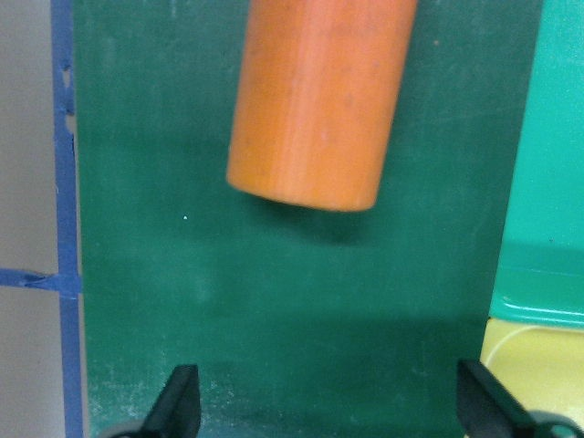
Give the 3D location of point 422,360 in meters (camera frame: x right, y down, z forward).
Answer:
(0.048, 0.056, 0.163)

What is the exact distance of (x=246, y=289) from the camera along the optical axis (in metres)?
0.155

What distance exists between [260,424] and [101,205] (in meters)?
0.103

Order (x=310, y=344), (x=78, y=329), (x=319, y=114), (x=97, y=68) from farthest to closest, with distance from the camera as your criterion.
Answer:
1. (x=78, y=329)
2. (x=310, y=344)
3. (x=97, y=68)
4. (x=319, y=114)

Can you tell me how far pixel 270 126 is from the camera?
11.8cm

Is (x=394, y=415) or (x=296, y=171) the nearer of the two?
(x=296, y=171)

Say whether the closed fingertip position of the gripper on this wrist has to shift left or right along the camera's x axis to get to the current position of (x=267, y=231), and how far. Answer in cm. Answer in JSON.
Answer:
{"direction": "left", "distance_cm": 2.1}

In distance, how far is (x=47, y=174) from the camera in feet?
0.695

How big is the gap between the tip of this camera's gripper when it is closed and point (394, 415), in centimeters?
3.5

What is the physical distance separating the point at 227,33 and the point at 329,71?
4.4cm

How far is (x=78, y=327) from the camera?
0.231 m

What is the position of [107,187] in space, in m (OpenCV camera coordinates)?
(-0.065, -0.010, 0.144)

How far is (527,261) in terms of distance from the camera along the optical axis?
0.221 m

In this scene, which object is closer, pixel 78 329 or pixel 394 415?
pixel 394 415

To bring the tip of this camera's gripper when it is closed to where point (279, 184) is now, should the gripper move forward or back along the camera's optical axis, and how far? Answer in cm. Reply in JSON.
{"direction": "back", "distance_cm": 4.0}

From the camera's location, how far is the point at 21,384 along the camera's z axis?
237 mm

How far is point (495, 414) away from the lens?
117mm

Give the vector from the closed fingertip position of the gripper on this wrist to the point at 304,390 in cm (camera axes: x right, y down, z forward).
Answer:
(-0.8, 0.8, 0.5)

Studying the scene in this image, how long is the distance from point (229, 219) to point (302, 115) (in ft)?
0.167

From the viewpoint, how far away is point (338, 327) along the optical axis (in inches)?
6.26

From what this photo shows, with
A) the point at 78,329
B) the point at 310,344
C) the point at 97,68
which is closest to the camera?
the point at 97,68

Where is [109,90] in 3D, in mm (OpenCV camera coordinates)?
(-61, -41, 138)

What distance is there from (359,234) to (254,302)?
1.81 inches

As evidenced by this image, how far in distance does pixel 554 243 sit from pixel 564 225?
0.033 ft

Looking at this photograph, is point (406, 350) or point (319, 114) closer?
point (319, 114)

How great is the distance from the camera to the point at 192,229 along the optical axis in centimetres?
14.9

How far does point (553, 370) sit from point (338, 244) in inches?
7.03
